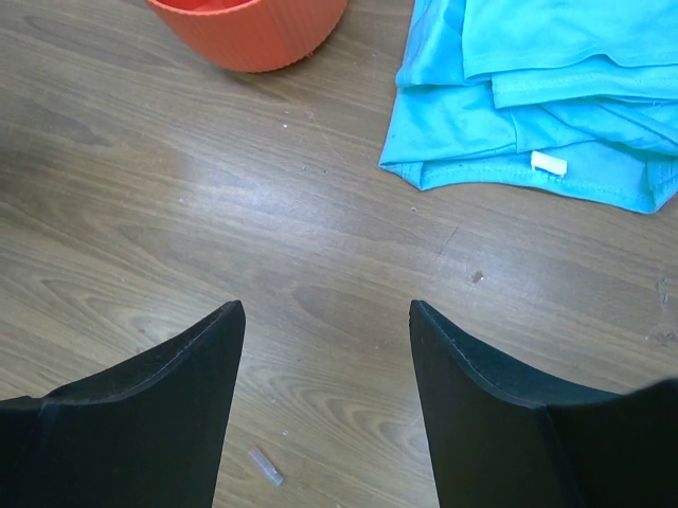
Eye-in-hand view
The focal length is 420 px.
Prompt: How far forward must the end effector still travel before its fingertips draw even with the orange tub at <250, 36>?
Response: In the gripper's forward direction, the gap from the tips to the orange tub at <250, 36> measures 19.7 centimetres.

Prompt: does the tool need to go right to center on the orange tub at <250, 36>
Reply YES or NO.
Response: NO

